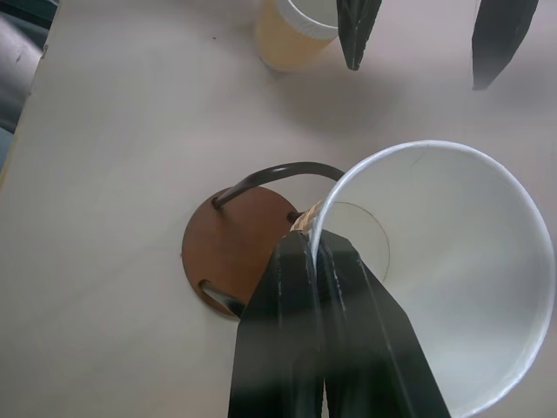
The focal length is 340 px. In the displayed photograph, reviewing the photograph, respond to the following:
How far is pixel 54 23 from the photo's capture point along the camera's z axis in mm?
263

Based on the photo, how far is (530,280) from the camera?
92 millimetres

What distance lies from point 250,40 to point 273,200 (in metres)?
0.15

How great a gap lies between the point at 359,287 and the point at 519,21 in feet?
0.52

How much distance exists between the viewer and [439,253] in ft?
0.41

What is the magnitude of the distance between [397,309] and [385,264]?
0.334ft

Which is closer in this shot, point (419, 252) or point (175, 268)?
point (419, 252)

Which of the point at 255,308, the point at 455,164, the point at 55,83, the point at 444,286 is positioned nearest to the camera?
the point at 255,308

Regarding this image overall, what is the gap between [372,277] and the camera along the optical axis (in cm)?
6.9

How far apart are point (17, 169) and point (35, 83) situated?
6.7cm

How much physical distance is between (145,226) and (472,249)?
0.731 ft

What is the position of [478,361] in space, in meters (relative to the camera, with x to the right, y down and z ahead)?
(0.057, 0.042, 0.094)

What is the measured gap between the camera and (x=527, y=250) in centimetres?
9.3

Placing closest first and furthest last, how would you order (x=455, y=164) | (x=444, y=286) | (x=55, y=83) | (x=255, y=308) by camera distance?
(x=255, y=308)
(x=455, y=164)
(x=444, y=286)
(x=55, y=83)

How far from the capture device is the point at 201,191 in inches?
11.04

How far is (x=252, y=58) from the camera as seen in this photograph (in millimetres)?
314

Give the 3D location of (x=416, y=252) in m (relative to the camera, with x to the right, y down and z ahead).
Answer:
(0.059, 0.018, 0.140)

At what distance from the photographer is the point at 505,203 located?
9.3 centimetres

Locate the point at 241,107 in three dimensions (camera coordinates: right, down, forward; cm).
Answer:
(-2.9, -9.0, 30.4)

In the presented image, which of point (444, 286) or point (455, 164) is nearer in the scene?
point (455, 164)

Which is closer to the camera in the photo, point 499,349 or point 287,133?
point 499,349

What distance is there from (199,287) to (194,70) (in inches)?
7.19

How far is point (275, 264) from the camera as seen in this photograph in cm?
7.3
